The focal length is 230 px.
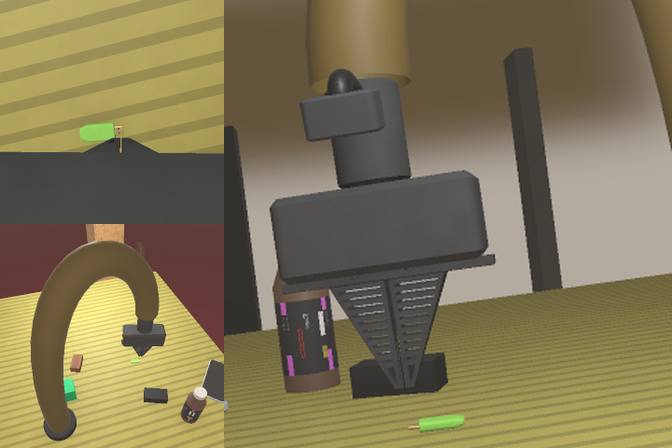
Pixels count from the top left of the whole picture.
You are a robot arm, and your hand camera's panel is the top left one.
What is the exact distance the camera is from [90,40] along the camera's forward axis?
0.567 feet

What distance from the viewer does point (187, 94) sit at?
0.586ft

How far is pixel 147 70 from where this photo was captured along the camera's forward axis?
176 mm

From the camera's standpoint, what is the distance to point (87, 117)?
0.189 m

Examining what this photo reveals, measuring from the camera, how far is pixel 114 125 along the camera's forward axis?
18.5cm

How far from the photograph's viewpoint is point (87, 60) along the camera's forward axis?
17.7cm

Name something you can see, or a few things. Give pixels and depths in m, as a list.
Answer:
- plug (100, 132): 0.185 m
